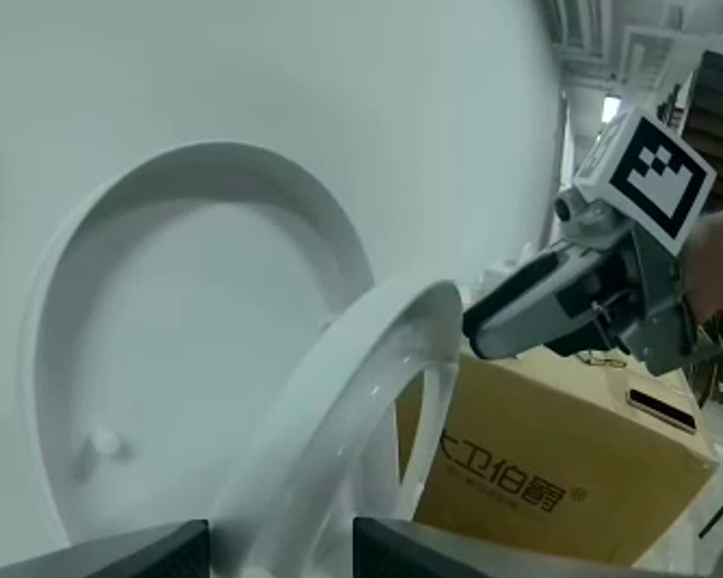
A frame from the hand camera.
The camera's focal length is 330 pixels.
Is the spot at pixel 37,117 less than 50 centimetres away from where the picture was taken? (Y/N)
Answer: Y
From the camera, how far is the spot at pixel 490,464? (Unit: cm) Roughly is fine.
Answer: 70
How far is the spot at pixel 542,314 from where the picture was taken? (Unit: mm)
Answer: 200
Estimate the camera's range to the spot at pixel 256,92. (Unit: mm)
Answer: 441
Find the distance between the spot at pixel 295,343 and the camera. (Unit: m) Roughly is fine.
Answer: 0.31
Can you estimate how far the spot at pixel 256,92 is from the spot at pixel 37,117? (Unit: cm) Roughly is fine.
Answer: 29
